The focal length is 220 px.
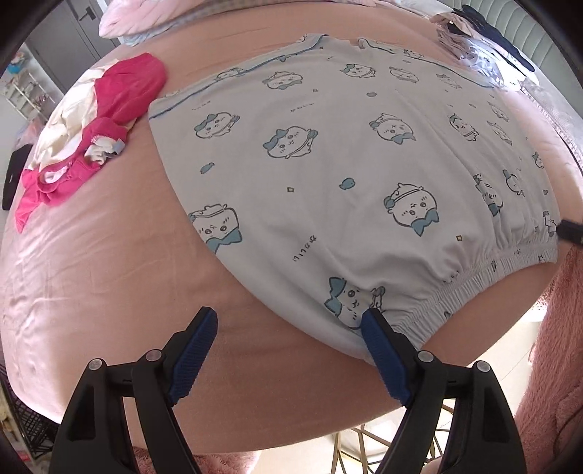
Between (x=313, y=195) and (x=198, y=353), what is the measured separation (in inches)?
4.30

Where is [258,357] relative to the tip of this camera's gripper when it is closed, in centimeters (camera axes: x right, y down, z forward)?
(-1.8, 3.0, -0.9)

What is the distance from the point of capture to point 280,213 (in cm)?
13.5

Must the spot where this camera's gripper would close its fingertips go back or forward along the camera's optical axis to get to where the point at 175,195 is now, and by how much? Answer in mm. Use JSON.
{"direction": "forward", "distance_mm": 29}

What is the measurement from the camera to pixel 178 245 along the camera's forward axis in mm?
146

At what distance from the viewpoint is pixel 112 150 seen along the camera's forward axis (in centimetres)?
17.3

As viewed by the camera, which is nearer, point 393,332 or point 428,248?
point 393,332

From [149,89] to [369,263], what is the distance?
1.104 feet

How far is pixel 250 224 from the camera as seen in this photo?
135 millimetres

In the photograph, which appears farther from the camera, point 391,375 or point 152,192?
point 152,192

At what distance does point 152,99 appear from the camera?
208 mm

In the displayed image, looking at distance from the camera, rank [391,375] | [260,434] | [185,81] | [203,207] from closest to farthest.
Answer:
1. [391,375]
2. [260,434]
3. [203,207]
4. [185,81]

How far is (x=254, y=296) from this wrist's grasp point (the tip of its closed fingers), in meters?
0.02

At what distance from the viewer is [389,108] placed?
0.15 m

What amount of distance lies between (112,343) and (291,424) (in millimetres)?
150

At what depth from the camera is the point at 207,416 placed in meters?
0.11

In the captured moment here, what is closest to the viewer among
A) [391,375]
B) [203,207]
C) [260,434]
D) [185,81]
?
[391,375]

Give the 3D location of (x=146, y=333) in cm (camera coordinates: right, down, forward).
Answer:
(-10.2, 6.0, 13.0)

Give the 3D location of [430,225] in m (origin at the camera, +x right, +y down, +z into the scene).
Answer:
(0.086, -0.014, 0.116)

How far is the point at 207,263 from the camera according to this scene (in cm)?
14.1

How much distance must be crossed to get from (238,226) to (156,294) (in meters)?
0.08

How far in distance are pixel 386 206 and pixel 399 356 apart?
0.286ft

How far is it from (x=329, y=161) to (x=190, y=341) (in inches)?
5.27

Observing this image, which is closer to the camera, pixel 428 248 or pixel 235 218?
pixel 428 248

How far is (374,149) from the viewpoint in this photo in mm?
139

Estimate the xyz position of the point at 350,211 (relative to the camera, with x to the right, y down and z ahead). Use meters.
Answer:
(0.037, -0.022, 0.129)

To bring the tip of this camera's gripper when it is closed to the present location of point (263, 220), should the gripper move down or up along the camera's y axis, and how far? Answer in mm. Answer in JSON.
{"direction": "up", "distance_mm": 52}
